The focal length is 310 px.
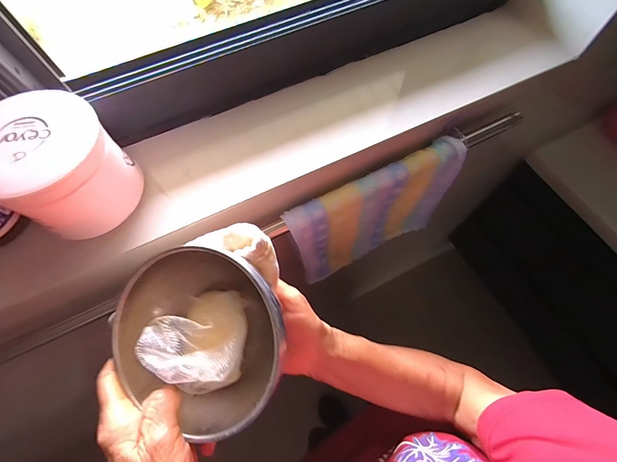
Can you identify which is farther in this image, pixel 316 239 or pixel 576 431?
pixel 316 239

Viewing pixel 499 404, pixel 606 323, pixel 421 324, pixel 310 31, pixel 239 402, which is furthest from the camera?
pixel 421 324

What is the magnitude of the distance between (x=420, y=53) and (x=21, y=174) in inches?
21.16

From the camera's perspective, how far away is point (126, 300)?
238 mm

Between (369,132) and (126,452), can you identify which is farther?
(369,132)

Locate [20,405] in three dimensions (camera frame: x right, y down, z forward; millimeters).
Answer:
(-1121, 681, 1201)

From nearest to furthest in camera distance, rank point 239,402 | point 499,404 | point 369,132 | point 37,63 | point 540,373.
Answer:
point 239,402 → point 499,404 → point 37,63 → point 369,132 → point 540,373

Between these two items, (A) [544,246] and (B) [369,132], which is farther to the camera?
(A) [544,246]

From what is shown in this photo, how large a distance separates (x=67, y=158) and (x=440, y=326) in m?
1.383

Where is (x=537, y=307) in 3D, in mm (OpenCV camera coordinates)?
(649, 218, 875)

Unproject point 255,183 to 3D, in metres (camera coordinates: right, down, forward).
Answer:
(-0.117, -0.104, 0.679)

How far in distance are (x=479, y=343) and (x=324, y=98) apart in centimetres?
115.5

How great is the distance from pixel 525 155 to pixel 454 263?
592mm

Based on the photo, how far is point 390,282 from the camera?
4.305 feet

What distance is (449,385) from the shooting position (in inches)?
12.64

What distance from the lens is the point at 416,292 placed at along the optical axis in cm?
129.0

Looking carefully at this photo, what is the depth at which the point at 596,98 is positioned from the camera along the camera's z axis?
2.132 ft

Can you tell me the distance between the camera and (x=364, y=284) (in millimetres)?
1358

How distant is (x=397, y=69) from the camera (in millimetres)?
526

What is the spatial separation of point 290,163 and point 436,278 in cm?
85.0

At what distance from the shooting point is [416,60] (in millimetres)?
507

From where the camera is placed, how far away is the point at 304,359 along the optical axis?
0.963 feet

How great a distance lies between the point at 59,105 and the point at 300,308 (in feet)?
0.850
